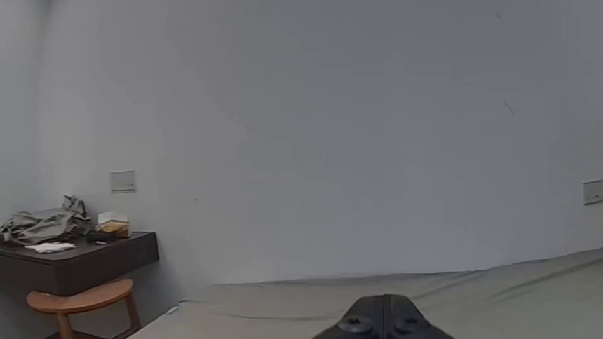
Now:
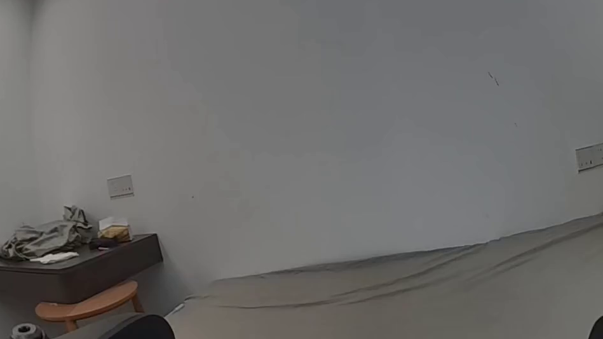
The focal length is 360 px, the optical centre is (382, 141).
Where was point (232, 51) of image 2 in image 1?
[248, 56]
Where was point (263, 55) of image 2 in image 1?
[280, 63]
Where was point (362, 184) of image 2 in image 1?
[369, 202]
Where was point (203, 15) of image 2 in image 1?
[222, 17]
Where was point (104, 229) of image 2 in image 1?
[103, 223]
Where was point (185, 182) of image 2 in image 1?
[190, 184]
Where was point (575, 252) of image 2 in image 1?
[576, 287]
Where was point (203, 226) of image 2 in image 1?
[204, 229]
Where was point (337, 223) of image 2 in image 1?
[340, 239]
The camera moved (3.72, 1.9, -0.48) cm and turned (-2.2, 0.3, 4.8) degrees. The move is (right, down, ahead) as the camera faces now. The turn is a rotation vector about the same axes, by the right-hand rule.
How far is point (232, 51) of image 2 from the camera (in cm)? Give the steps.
Same point in image 1: (248, 56)
Lens distortion: too large to triangulate
Depth by eye ≈ 145.7 cm
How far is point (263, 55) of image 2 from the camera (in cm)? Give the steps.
Same point in image 1: (280, 63)
Lens distortion: too large to triangulate
Depth by eye ≈ 145.2 cm
